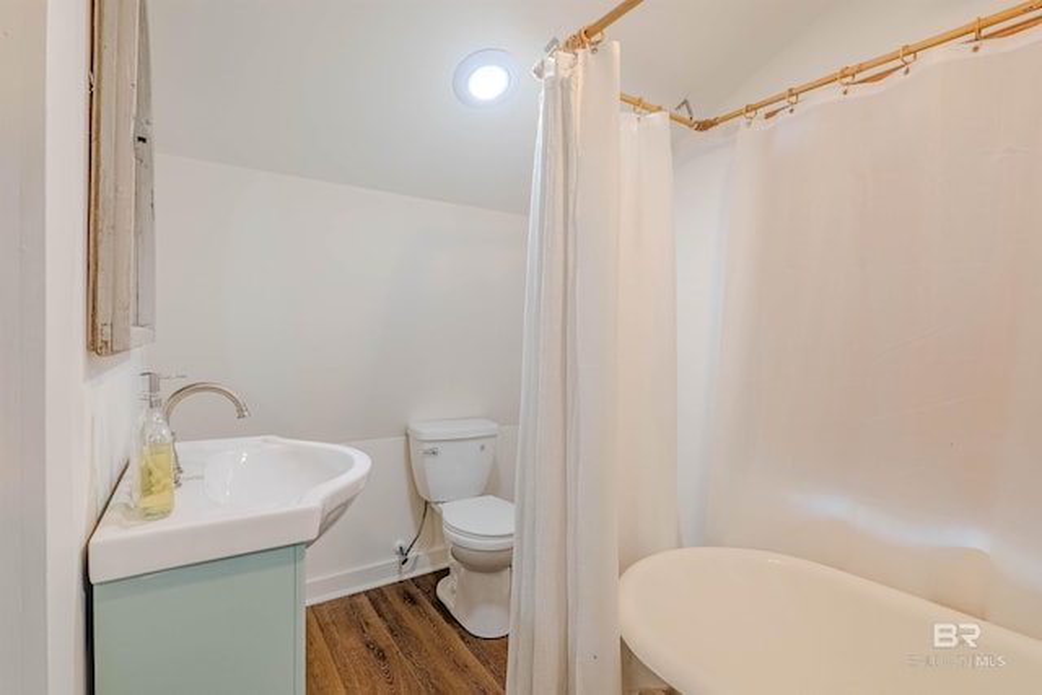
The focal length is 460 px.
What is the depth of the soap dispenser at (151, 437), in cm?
84.2
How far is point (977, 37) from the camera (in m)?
1.102
